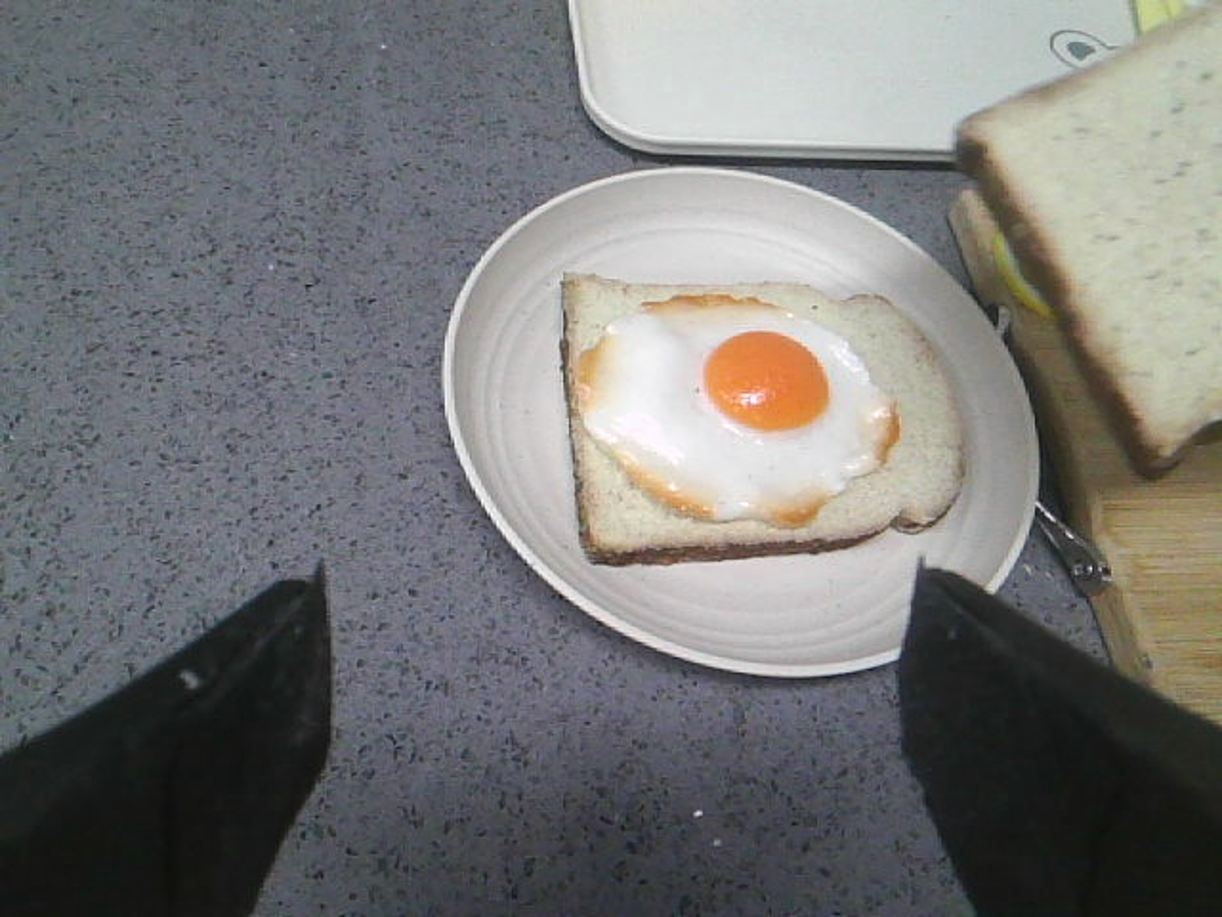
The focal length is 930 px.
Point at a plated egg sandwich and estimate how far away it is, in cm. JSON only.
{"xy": [745, 413], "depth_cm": 30.3}
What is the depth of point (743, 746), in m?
0.27
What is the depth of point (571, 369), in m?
0.31
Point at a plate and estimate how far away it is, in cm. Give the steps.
Position in the image: (514, 381)
Opposite edges: (466, 284), (1014, 559)
Span in pixels = √((1014 - 466)² + (559 - 284)²) = 613 px
Physical span ≈ 19.6 cm
Distance = focal length · physical span / span in pixels = 930 · 19.6 / 613 = 29.7 cm
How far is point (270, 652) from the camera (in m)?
0.09
